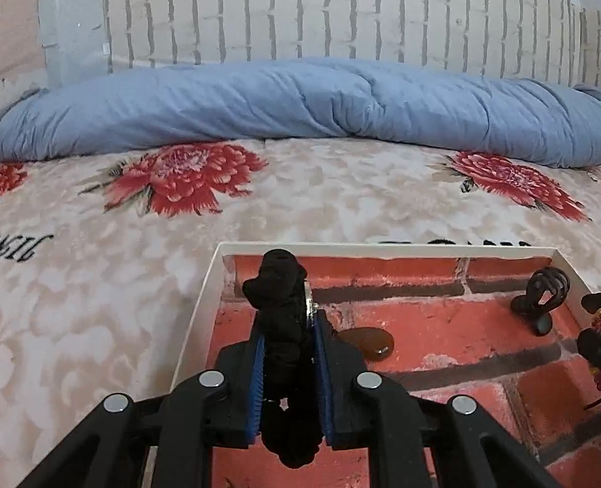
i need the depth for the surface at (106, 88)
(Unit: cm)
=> 53.5
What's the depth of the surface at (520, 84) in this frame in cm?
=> 59.9
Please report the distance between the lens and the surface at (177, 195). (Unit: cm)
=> 37.4
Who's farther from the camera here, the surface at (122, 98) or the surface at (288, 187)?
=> surface at (122, 98)
